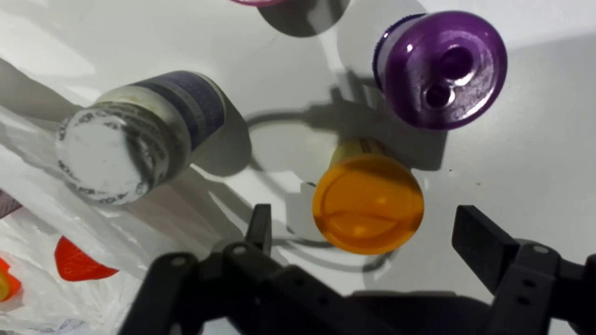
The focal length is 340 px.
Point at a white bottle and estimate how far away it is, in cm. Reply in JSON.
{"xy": [139, 139], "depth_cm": 12.6}
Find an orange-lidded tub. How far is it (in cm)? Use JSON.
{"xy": [368, 205], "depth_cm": 16.2}
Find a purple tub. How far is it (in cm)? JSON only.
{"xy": [444, 70], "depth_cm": 13.0}
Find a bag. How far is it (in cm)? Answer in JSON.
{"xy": [93, 223], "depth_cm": 16.7}
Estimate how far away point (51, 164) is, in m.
0.158
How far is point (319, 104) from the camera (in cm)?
19.9
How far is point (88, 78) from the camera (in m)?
0.208
